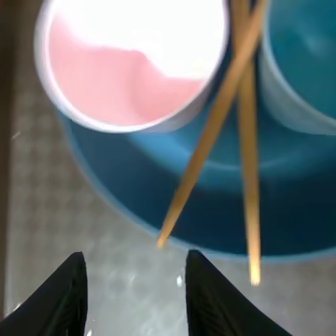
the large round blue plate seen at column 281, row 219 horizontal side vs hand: right
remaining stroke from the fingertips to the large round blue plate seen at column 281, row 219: 2.4 inches
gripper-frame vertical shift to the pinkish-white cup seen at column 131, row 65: 2.2 inches up
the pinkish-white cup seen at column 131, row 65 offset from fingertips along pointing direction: 2.6 inches
